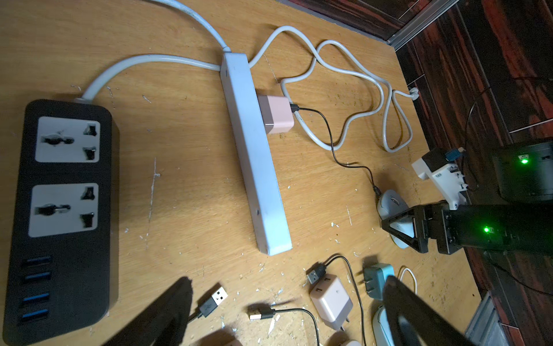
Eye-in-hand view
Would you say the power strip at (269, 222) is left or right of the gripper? Left.
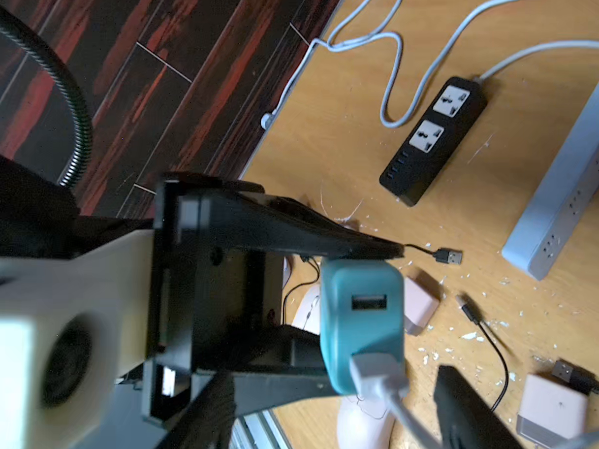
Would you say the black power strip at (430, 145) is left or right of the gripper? Right.
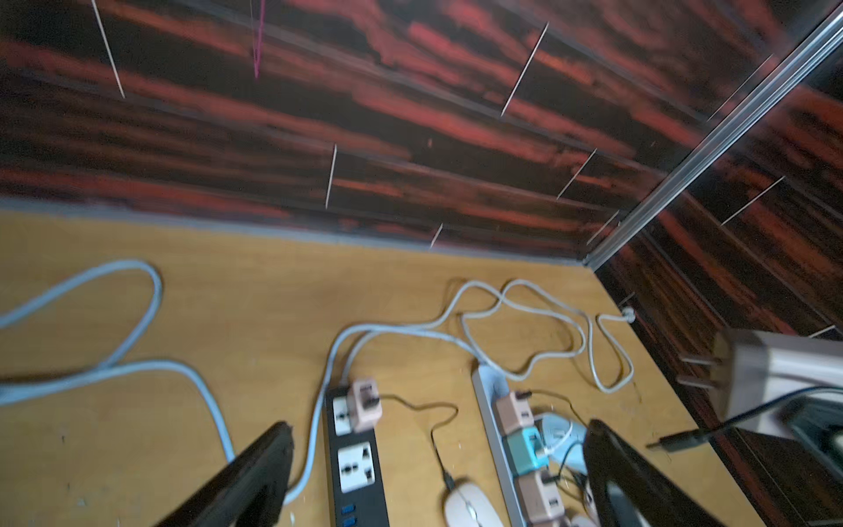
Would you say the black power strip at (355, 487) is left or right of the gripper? Left.
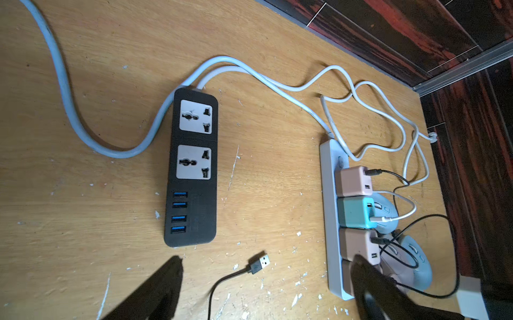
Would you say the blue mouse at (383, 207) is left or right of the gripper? Right.
